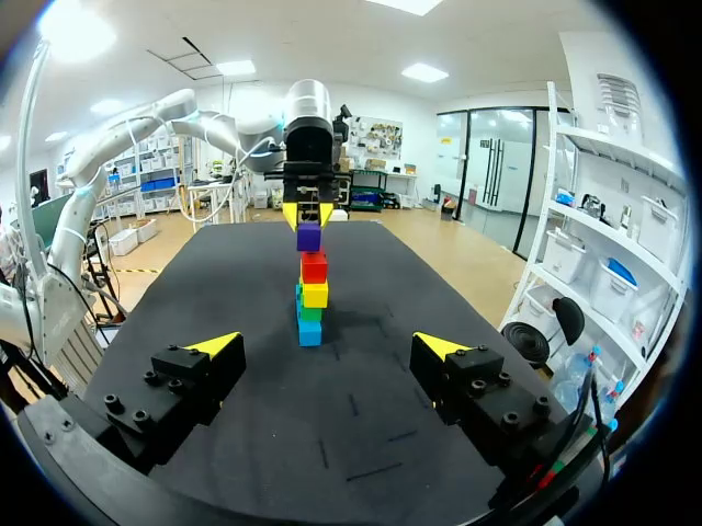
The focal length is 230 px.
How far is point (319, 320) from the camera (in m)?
0.317
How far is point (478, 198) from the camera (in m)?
3.597
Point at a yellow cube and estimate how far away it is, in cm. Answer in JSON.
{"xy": [315, 293], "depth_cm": 29.4}
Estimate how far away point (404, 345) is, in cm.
32.0
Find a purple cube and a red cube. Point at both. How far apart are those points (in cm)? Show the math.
Purple cube: at (308, 230), depth ≈ 29.5 cm
Red cube: at (313, 260), depth ≈ 30.2 cm
Difference across the image ≈ 3.8 cm
Depth difference = 30.2 − 29.5 = 0.7 cm
Distance = √(difference across the image² + depth difference²) = √(3.8² + 0.7²) = 3.9 cm
